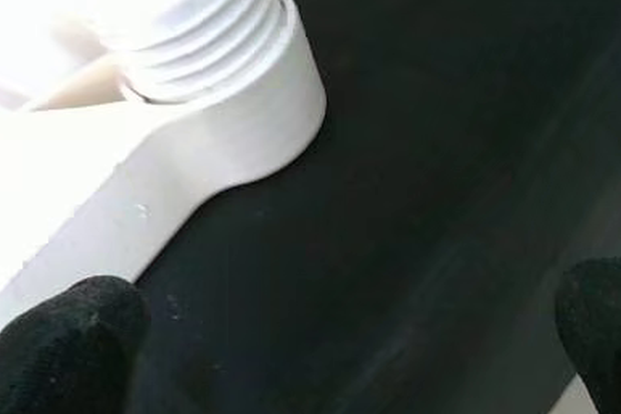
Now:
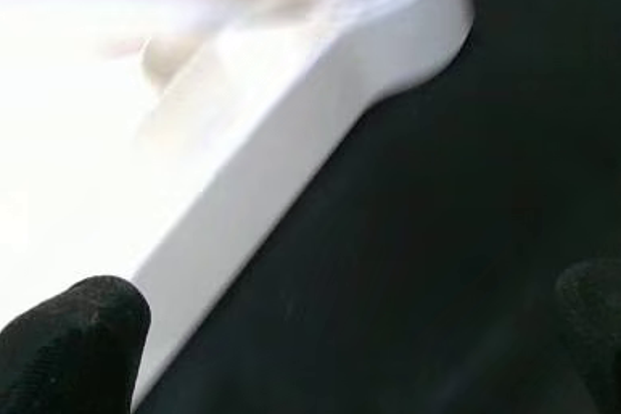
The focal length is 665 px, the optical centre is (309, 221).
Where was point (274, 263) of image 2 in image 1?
hidden
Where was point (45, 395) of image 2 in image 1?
on the gripper
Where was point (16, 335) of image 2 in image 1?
on the gripper
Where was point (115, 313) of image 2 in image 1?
on the gripper
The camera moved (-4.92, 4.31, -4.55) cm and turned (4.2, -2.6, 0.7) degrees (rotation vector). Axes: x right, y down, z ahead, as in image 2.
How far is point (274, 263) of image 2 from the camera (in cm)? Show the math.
Match in image 1: hidden, so can't triangulate
Depth by eye ≈ 22.0 cm
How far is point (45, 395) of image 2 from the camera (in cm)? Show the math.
Match in image 1: it moves with the camera, so can't triangulate
Depth by eye ≈ 7.0 cm
